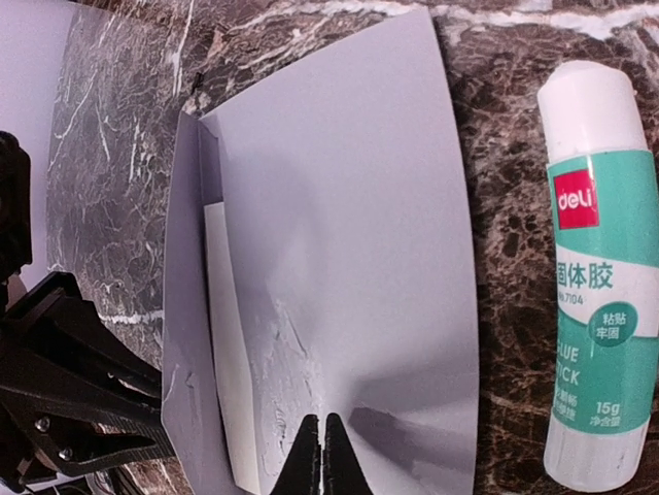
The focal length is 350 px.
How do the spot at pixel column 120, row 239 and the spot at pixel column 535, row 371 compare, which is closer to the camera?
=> the spot at pixel column 535, row 371
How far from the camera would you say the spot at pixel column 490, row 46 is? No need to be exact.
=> 7 centimeters
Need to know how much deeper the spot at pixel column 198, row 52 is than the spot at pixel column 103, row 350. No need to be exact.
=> 4 centimeters
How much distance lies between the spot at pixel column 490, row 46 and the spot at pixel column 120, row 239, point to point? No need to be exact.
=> 24 centimeters
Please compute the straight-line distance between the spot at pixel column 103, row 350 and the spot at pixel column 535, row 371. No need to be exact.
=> 15 centimeters
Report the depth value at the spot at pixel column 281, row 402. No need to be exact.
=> 12 centimeters
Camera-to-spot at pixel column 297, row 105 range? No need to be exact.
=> 11 centimeters
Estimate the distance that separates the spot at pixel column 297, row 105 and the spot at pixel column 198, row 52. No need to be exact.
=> 9 centimeters
